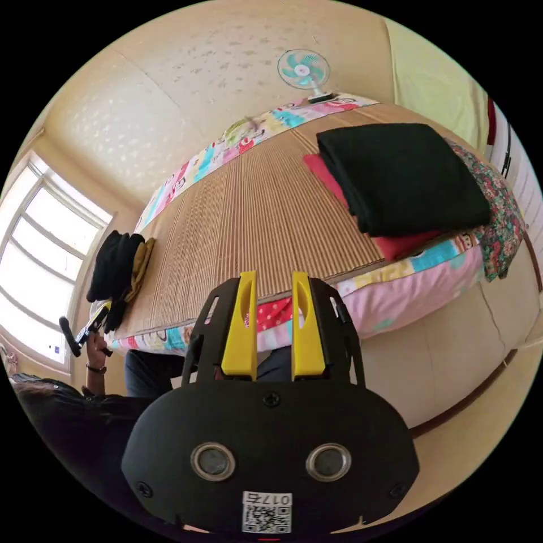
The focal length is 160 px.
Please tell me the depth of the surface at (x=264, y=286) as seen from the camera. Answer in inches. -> 12.1 in.
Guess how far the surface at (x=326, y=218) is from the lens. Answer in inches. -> Maybe 12.2 in.
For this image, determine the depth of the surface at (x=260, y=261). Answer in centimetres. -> Maybe 33.8 cm.
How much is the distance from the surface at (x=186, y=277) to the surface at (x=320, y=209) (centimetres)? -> Roughly 41.2 cm in a straight line.
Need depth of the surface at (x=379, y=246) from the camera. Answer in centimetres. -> Roughly 24.0 cm.
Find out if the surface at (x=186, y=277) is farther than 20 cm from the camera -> Yes.
